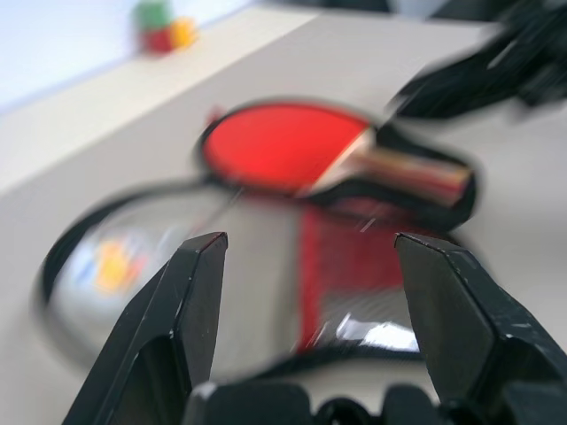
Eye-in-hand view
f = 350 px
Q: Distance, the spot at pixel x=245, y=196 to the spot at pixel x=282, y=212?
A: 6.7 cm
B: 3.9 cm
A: B
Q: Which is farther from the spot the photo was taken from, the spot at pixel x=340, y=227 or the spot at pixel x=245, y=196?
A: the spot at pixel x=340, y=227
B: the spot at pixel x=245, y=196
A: B
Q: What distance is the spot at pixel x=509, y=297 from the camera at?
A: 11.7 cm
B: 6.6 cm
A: B
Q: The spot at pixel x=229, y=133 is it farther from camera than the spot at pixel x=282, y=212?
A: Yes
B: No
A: A
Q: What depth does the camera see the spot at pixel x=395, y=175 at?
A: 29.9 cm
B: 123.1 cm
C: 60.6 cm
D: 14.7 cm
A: A
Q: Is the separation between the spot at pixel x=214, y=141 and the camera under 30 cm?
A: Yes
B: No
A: B
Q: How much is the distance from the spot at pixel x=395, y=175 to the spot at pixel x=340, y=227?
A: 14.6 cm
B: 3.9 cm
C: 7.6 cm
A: C
